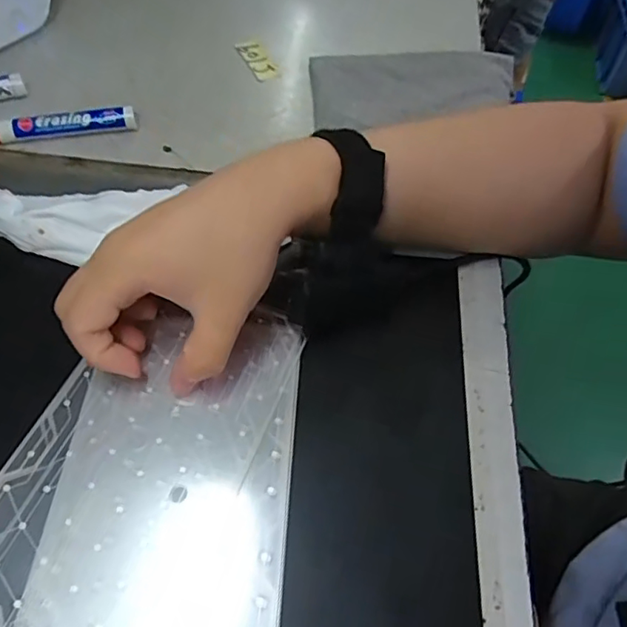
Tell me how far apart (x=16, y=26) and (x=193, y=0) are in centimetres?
16.3

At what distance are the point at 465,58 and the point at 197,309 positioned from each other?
36.4cm

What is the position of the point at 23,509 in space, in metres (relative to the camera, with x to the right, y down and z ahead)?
(-0.139, 0.094, 0.261)

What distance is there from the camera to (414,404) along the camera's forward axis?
0.307 metres

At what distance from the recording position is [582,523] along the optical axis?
526 millimetres

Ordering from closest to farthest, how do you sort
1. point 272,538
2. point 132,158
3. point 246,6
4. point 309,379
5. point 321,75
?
point 272,538 < point 309,379 < point 132,158 < point 321,75 < point 246,6

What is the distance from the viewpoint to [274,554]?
10.05 inches

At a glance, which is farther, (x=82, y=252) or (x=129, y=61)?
(x=129, y=61)

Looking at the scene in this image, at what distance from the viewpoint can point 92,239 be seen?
0.349 meters

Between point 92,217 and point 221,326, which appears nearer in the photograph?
point 221,326

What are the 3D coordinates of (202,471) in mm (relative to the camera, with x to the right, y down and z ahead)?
(-56, 80, 275)

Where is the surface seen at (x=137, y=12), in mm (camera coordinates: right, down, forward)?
(-164, -279, 519)

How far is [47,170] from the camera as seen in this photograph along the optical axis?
40.5 centimetres

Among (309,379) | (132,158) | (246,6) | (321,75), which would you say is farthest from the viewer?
(246,6)

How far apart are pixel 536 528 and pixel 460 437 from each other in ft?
1.024

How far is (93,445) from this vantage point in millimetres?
281

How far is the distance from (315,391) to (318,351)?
0.026 meters

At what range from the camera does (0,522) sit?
0.843 ft

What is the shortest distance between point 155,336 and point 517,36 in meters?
1.092

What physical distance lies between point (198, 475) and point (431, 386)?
137 mm

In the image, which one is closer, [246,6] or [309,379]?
[309,379]

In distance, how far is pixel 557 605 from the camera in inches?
17.02

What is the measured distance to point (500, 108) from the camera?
1.087ft
